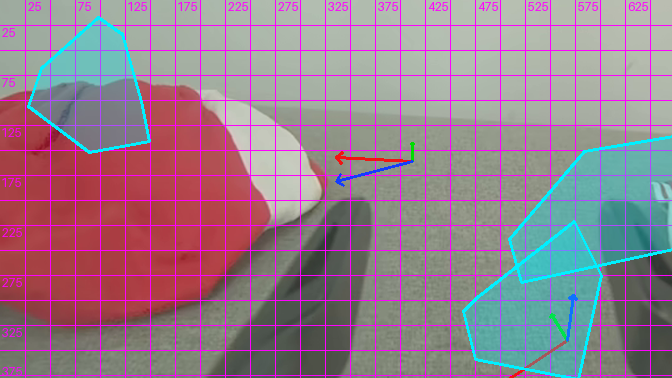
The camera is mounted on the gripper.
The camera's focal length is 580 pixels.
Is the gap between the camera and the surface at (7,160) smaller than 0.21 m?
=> no
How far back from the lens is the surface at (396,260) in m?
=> It's about 0.279 m away.
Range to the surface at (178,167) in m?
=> The camera is 0.296 m from the surface at (178,167).
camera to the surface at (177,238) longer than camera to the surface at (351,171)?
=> no
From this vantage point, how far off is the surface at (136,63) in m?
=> Estimated at 0.654 m.
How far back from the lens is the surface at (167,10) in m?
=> It's 0.622 m away.
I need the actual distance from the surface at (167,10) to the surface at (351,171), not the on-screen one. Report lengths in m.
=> Roughly 0.362 m.
